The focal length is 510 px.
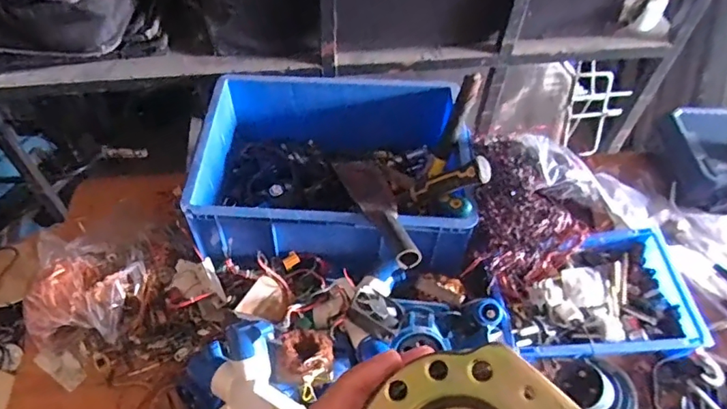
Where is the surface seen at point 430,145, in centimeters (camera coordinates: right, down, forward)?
(14.7, -12.9, 116.0)

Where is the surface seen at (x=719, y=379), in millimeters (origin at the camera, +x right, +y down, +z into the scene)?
(578, 288, 862)

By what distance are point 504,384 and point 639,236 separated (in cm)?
88.9

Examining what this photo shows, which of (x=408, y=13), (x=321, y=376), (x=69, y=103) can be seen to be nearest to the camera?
(x=321, y=376)

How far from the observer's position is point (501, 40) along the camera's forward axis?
43.73 inches

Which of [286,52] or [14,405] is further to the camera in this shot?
[286,52]

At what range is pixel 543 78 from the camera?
1548mm

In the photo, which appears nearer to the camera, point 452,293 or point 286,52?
point 452,293

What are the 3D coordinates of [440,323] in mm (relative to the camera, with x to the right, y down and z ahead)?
(127, 200, 853)

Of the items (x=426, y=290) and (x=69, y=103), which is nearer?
(x=426, y=290)

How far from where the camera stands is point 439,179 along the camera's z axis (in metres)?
0.834

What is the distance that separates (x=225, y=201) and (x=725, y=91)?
6.115ft

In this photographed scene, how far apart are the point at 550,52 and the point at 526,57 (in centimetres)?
5.3

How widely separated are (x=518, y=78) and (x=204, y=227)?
1021mm

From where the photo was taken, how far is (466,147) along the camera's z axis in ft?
3.082

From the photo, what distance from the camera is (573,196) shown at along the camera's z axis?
1065 mm

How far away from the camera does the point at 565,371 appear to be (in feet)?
2.602

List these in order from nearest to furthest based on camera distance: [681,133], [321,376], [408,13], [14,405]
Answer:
[321,376], [14,405], [408,13], [681,133]

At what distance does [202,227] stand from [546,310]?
1.964 ft

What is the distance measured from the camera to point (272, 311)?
2.765 feet

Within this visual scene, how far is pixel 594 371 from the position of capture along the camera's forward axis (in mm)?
778

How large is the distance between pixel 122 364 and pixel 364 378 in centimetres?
79.2

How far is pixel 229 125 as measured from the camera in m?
1.038
